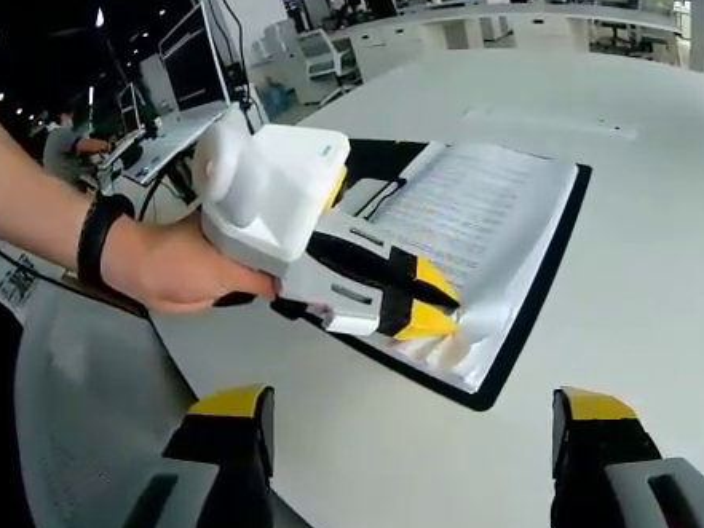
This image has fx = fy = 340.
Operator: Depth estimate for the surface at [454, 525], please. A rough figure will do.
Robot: That's 148 millimeters.
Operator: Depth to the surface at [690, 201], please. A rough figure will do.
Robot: Approximately 222 millimeters.
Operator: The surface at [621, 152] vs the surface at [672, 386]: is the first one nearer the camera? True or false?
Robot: false
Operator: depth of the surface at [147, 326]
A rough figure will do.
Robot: 397 millimeters, roughly.
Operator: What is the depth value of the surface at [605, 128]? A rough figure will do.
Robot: That's 365 millimeters.
